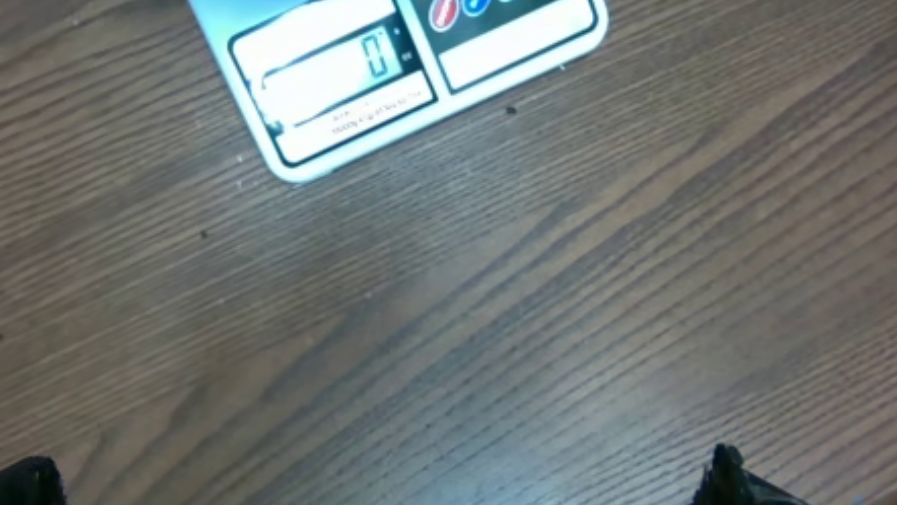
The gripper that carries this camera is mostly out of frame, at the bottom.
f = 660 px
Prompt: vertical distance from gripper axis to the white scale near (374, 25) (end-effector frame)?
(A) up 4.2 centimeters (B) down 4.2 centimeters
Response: (A)

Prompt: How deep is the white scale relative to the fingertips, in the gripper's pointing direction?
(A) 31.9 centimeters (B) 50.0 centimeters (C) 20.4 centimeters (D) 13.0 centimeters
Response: (C)

